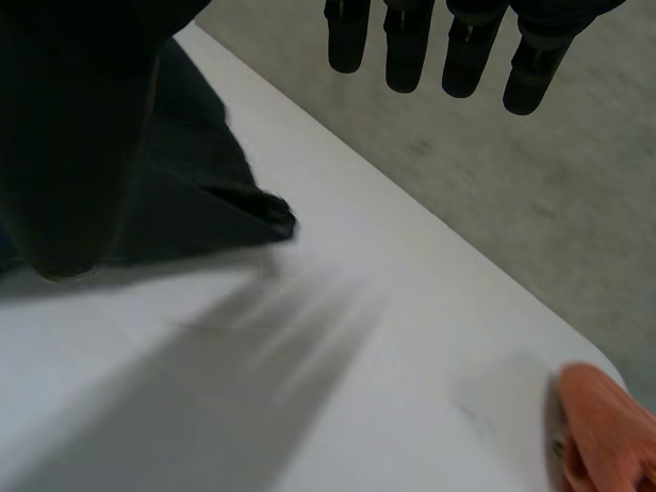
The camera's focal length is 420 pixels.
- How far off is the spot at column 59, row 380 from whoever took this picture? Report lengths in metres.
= 0.193
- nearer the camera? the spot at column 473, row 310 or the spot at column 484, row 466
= spot at column 484, row 466
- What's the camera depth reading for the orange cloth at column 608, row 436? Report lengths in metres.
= 0.302
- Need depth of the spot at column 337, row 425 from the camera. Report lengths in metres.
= 0.259
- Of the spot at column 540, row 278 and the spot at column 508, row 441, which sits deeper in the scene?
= spot at column 540, row 278
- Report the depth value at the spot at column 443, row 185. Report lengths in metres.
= 0.664
